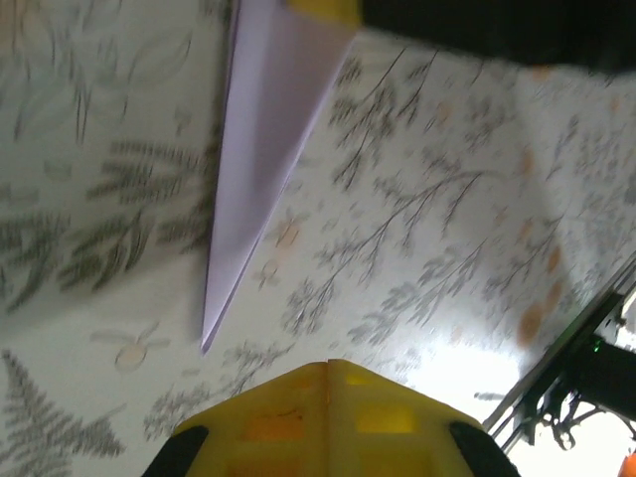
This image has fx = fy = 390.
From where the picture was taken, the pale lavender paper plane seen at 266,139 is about 4.9 in away.
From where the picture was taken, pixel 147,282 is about 4.6 in away.
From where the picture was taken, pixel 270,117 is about 4.9 in away.
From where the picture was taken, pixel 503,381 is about 11.9 in away.
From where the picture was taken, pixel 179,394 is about 5.2 in away.
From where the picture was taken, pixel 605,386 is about 14.0 in away.
